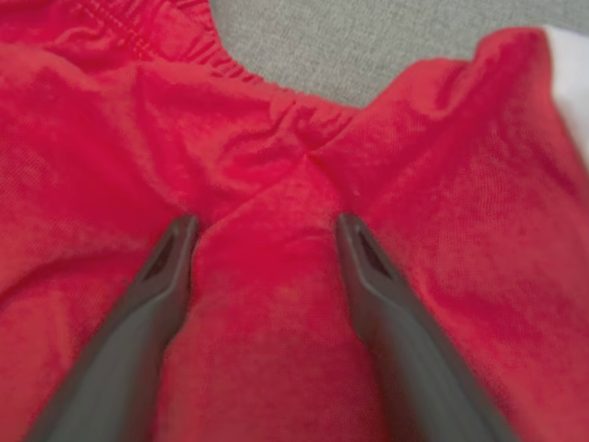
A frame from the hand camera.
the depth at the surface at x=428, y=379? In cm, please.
The surface at x=428, y=379 sits about 6.5 centimetres away.
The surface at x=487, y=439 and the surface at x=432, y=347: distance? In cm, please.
My estimate is 1.6 centimetres.
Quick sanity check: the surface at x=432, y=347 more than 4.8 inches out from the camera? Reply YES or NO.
NO
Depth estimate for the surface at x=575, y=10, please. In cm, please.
Close to 12.3 centimetres.
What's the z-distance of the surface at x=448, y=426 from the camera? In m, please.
Depth: 0.059 metres.
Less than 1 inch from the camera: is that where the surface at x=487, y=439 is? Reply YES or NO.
NO
